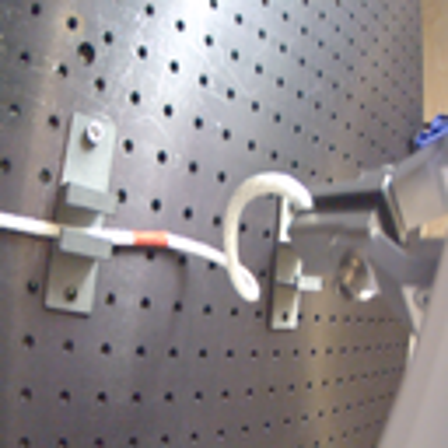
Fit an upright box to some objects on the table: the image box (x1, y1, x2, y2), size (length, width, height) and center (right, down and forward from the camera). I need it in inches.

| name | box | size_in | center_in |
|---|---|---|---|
| gray metal bracket | [46, 112, 116, 315] | [3.5, 1.2, 1.1] | [-3.1, -0.2, 7.8] |

